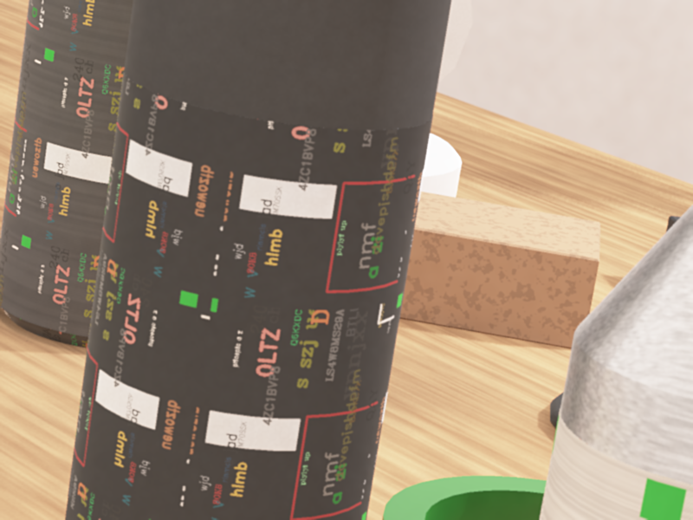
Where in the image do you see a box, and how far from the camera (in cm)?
[501,269], 96.6 cm

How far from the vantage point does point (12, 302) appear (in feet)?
2.89

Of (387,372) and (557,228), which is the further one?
(557,228)

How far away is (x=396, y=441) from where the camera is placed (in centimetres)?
83.1

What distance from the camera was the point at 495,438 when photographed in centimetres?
85.1

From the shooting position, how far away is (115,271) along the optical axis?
23.44 inches

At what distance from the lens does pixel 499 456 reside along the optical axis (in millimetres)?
833

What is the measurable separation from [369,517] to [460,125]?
0.63 meters

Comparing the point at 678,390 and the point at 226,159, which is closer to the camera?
the point at 678,390

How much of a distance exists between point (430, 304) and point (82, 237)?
6.62 inches

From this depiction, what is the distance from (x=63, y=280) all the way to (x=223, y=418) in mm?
292

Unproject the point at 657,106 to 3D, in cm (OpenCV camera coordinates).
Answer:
(44.6, -22.0, 354.8)

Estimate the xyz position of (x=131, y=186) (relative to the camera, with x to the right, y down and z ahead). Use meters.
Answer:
(-0.051, -0.017, 0.588)

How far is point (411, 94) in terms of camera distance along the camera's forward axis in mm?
582

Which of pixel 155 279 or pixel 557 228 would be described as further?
pixel 557 228

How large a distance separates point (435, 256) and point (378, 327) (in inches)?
14.59

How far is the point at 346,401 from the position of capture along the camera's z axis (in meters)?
0.60

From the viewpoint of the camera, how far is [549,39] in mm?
3590
